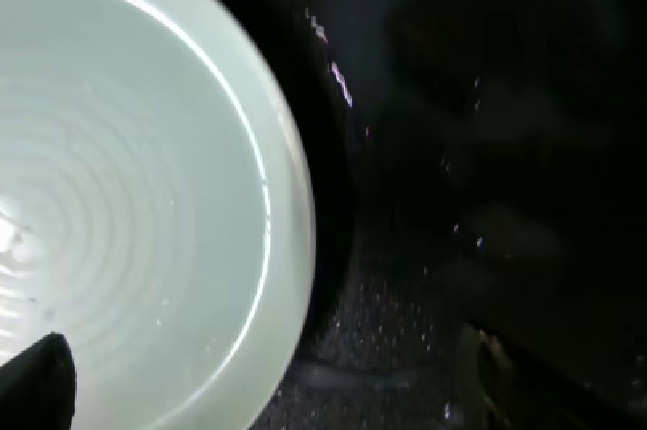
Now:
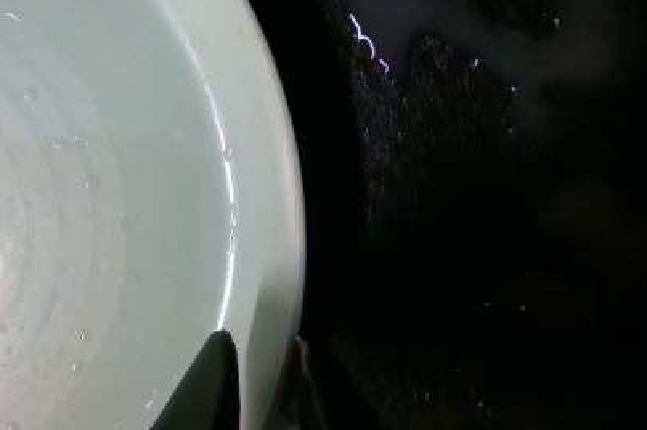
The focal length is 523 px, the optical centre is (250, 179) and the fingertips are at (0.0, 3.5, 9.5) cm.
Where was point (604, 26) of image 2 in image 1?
[505, 108]
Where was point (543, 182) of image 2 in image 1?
[468, 203]
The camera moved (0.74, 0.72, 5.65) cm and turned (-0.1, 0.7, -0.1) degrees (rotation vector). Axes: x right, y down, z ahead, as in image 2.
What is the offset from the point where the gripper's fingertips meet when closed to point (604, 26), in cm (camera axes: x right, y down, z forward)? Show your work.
Same point in image 1: (505, 108)
Lens distortion: small
Without the rotation = (505, 108) rotated by (0.1, -0.7, 0.1) degrees = (497, 108)
Disparity in x = 497 - 604 = -107 px
Pixels from centre = 497 - 250 = 247 px
Depth = (focal length · move right - pixels from centre · move ahead) / disparity = (523 · 0.74 - 247 · 5.65) / (-107) = (387.02 - 1395.55) / (-107) = -1008.53 / (-107) = 9.4 cm
Right of the camera = (x - centre x) · depth / focal length = (604 - 250) · 9.4 / 523 = 6.4 cm
Down from the camera = (y - centre y) · depth / focal length = (26 - 179) · 9.4 / 523 = -2.7 cm
From the fingertips = (right, down, depth) - fingertips = (6.4, -2.7, 9.4) - (0.0, 3.5, 9.5) = (6.4, -6.2, -0.1) cm
Would closing now pinch that exact spot? no
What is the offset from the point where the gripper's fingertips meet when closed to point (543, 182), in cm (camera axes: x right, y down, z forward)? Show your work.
Same point in image 1: (468, 203)
Lens distortion: small
Without the rotation = (468, 203) rotated by (0.1, -0.7, 0.1) degrees = (460, 202)
Disparity in x = 460 - 543 = -83 px
Pixels from centre = 460 - 250 = 210 px
Depth = (focal length · move right - pixels from centre · move ahead) / disparity = (523 · 0.74 - 210 · 5.65) / (-83) = (387.02 - 1186.5) / (-83) = -799.48 / (-83) = 9.6 cm
Right of the camera = (x - centre x) · depth / focal length = (543 - 250) · 9.6 / 523 = 5.4 cm
Down from the camera = (y - centre y) · depth / focal length = (182 - 179) · 9.6 / 523 = 0.1 cm
From the fingertips = (right, down, depth) - fingertips = (5.4, 0.1, 9.6) - (0.0, 3.5, 9.5) = (5.4, -3.4, 0.1) cm
Would closing now pinch that exact spot? no
